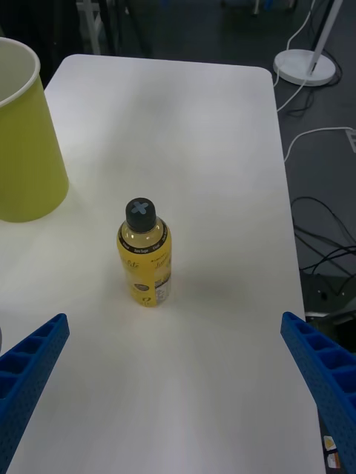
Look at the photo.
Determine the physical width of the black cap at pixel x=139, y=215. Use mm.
That'd be about 29 mm.
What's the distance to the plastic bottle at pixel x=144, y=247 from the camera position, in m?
Close to 0.312 m.
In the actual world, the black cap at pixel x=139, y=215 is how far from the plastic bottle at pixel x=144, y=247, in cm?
Somewhere around 4.1 cm.
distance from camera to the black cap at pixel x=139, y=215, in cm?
28.7 cm or so.
